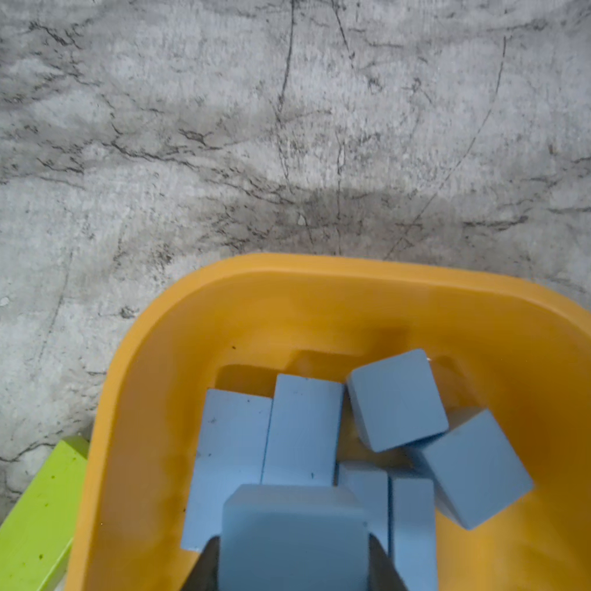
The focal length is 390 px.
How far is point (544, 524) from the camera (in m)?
0.150
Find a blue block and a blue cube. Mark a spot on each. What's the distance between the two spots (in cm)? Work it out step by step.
Blue block: pixel (294, 556), depth ≈ 7.9 cm
Blue cube: pixel (305, 417), depth ≈ 16.1 cm
Offset in the image plane ≈ 1.2 cm
Depth offset = 16.1 - 7.9 = 8.2 cm
Straight-line distance = sqrt(offset in the image plane^2 + depth offset^2) = sqrt(1.2^2 + 8.2^2) = 8.3 cm
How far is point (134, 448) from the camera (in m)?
0.132
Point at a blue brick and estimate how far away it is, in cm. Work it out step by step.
Location: (235, 415)
Opposite edges: (194, 468), (260, 479)
Apparent size = sqrt((260 - 194)^2 + (479 - 468)^2) = 67 px
Real size ≈ 2.8 cm
Depth = focal length * real size / apparent size = 390 * 2.8 / 67 = 16.3 cm
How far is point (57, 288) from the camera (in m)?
0.198
